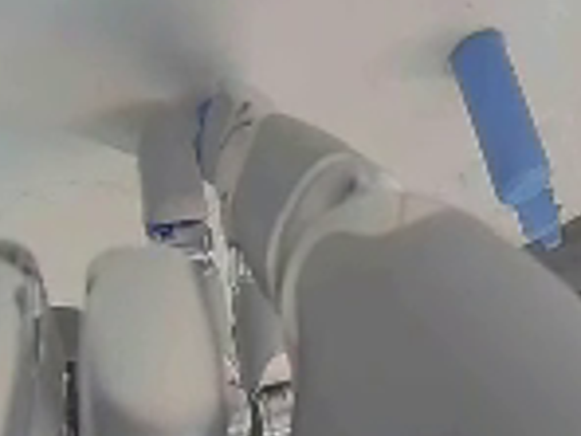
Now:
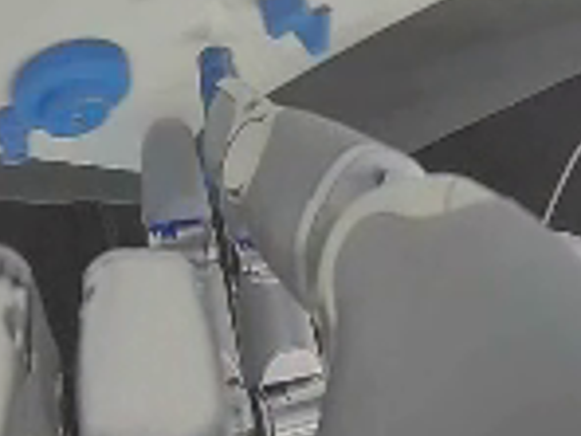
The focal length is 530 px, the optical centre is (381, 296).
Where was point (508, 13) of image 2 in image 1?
out of view
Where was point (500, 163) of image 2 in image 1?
out of view
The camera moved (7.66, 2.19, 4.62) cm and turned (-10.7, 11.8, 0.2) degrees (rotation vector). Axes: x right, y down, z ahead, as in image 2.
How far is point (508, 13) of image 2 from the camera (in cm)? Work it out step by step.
In image 1: out of view, so can't triangulate
Depth by eye: about 41.0 cm
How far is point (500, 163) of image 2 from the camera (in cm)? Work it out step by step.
In image 1: out of view, so can't triangulate
Depth by eye: about 75.0 cm
